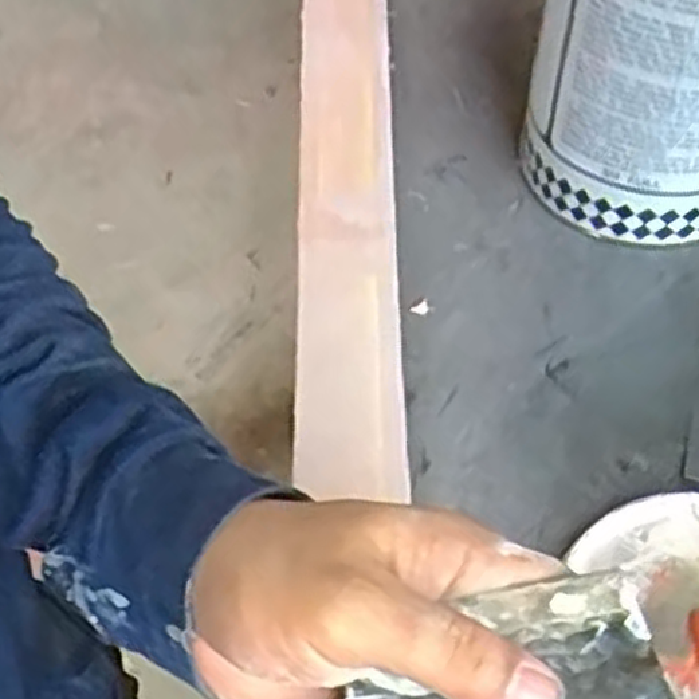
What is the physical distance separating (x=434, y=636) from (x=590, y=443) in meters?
0.347

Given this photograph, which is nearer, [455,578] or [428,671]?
[428,671]

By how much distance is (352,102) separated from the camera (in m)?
0.555

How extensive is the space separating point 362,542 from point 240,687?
2.62 inches

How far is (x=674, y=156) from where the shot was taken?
1.887 ft

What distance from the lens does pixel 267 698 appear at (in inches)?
11.64

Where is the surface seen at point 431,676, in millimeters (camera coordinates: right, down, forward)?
(22, 88, 252)

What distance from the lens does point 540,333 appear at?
2.069ft

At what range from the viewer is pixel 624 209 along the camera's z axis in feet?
2.017

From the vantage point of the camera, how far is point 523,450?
57.9 centimetres

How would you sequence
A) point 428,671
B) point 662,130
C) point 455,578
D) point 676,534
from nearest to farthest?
point 428,671 → point 455,578 → point 676,534 → point 662,130

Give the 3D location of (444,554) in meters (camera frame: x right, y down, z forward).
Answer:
(0.028, 0.061, 0.280)

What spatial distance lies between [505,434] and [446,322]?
0.090m

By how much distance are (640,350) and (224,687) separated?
406 millimetres

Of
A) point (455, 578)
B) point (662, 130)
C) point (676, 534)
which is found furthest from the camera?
point (662, 130)

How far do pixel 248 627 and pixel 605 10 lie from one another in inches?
15.57

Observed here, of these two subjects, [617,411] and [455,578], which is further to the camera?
[617,411]

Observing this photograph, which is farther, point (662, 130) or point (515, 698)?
point (662, 130)

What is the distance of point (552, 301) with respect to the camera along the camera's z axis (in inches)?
25.22

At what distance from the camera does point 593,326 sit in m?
0.624

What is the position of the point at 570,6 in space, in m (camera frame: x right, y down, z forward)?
(0.118, -0.178, 0.549)

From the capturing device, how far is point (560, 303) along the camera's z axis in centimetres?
64.0
